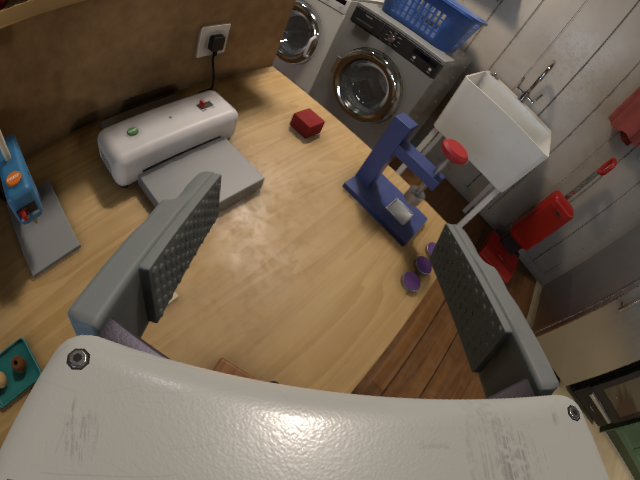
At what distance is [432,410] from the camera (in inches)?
1.82

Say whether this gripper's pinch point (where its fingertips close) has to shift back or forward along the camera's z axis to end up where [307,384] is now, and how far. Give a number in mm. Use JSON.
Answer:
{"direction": "forward", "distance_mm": 318}

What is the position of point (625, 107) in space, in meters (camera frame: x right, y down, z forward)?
(1.733, -0.752, 1.126)

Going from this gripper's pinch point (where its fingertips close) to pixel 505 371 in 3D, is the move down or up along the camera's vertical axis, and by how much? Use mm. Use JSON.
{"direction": "down", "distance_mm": 51}

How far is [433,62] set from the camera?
1.375 meters

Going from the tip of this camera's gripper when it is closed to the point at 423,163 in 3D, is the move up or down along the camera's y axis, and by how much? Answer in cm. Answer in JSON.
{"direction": "up", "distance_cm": 14.3}

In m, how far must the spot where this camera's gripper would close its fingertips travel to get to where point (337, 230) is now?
0.496

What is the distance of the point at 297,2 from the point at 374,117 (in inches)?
35.38

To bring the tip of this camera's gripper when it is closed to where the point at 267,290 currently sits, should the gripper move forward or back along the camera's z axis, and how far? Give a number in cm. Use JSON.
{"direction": "forward", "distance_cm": 37.6}

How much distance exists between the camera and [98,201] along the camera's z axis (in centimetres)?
47.8

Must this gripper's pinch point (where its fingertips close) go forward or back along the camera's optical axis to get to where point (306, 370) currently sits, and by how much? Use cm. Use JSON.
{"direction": "forward", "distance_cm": 32.9}

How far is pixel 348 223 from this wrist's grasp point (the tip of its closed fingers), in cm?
51.9

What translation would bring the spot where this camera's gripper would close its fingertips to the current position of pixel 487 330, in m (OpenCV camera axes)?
(0.051, 0.040, -0.050)

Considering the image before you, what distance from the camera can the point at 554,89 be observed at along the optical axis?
4.758ft

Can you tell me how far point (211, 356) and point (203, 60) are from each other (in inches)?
26.38

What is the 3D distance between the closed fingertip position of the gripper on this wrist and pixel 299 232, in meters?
0.461

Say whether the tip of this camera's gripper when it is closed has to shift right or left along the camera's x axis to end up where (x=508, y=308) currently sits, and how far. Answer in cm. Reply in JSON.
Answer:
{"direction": "right", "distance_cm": 5.8}

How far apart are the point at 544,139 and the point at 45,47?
218.8 centimetres

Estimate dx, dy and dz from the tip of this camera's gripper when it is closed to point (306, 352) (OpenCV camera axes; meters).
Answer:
(-0.027, 0.188, 0.345)

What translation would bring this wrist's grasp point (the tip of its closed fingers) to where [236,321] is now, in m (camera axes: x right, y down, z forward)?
(-0.135, 0.135, 0.330)
